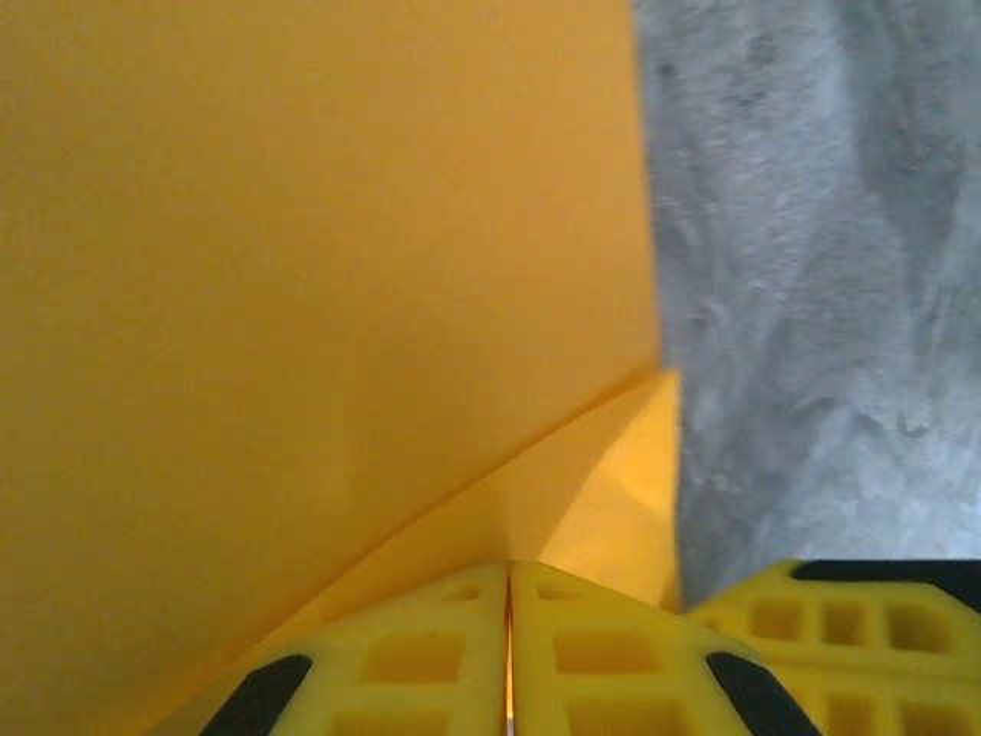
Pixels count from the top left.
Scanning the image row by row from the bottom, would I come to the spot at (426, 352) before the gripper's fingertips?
no
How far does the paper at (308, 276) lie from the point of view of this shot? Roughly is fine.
7 cm
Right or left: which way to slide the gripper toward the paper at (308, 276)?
left
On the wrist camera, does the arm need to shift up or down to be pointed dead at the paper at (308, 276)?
up
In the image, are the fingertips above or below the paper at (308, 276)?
below
